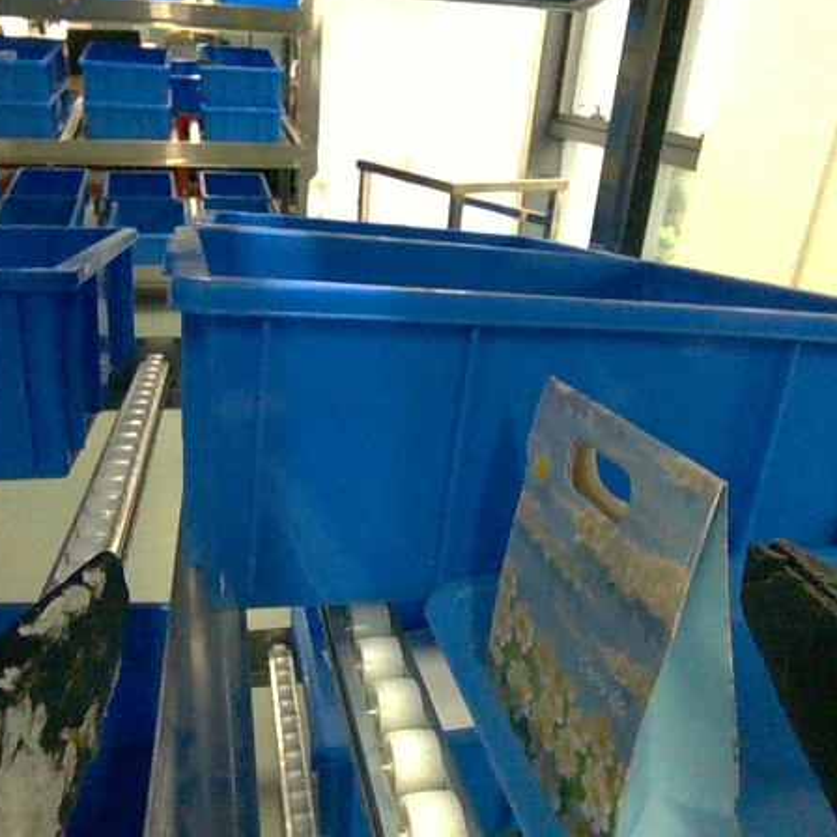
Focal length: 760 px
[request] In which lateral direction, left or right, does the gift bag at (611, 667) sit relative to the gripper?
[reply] Should be right.
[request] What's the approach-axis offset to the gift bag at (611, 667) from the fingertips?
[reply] Approx. 9.8 cm.
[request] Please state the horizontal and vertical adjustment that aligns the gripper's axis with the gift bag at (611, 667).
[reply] The gripper should go 7.1 cm to the right and 13.6 cm down.
